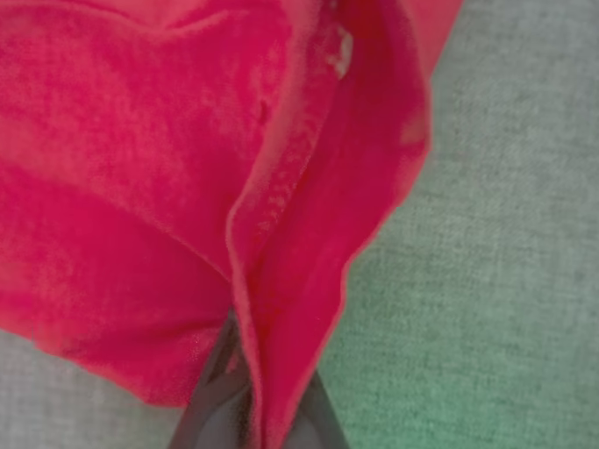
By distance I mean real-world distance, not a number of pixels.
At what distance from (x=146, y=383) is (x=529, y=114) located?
4.14 inches

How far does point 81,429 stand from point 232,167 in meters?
0.070

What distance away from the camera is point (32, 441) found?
0.093 m

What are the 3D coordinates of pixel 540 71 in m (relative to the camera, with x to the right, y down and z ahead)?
(0.055, -0.035, 0.106)

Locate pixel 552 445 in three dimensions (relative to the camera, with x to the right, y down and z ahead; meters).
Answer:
(0.058, 0.051, 0.102)

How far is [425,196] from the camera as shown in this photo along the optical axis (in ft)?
0.333

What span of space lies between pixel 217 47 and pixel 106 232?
0.046m

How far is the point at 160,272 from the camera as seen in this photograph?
0.297 ft

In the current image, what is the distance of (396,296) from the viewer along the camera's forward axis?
0.100 meters

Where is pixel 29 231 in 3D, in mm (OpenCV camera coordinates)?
(-59, 1, 89)

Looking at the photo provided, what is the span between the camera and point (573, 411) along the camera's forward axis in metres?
0.103

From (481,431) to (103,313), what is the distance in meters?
0.089

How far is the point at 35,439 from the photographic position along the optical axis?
93 mm

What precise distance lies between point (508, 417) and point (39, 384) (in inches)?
4.27

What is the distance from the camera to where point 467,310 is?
0.333 feet

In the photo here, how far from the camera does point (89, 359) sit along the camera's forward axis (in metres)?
0.090

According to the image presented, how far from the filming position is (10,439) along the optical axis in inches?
3.65

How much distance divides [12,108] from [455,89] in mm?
99
